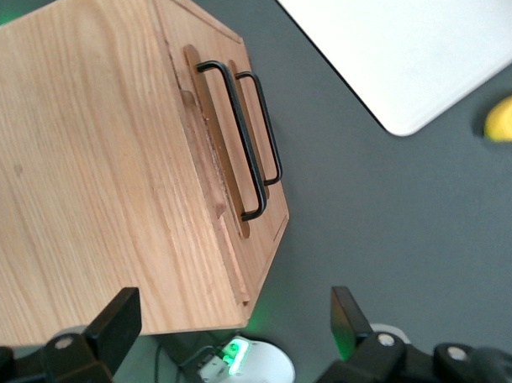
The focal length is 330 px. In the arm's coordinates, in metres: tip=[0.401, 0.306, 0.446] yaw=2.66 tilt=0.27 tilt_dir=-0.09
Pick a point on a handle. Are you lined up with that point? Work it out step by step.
Handle: pixel (207, 65)
Where the gripper would land: (312, 153)
Offset right in the image ≈ -0.083 m
Offset up in the image ≈ 0.126 m
Image right, in the arm's axes = (cos(yaw), sin(yaw)) = (cos(2.66), sin(2.66)) = (-0.886, 0.463)
Image up, in the arm's axes = (-sin(yaw), cos(yaw)) = (-0.463, -0.886)
Move = offset right × image right + offset up × image up = -0.083 × (-0.886, 0.463) + 0.126 × (-0.463, -0.886) = (0.015, -0.150) m
New position = tip + move = (0.401, 0.306) + (0.015, -0.150) = (0.416, 0.156) m
Distance to move = √(0.015² + (-0.150)²) = 0.151 m
Lined up (within 0.02 m)? 0.151 ≥ 0.02, so no
